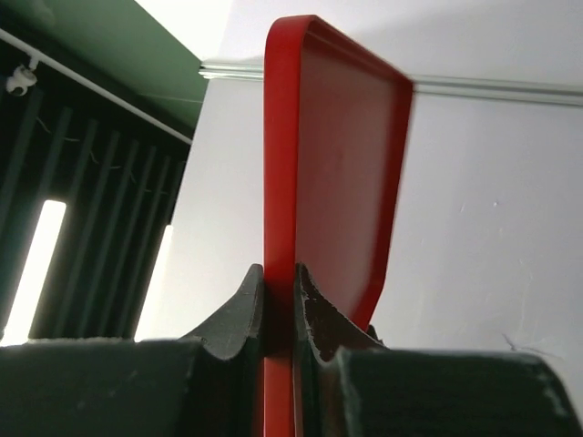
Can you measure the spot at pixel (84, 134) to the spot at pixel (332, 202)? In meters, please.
2.273 m

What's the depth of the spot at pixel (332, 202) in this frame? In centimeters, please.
17.1 cm

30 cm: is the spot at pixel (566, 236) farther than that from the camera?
yep

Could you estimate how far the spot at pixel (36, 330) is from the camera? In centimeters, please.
198.0 cm

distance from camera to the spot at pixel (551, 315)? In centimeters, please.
62.9 cm

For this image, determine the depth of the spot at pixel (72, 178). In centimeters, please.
200.7 cm

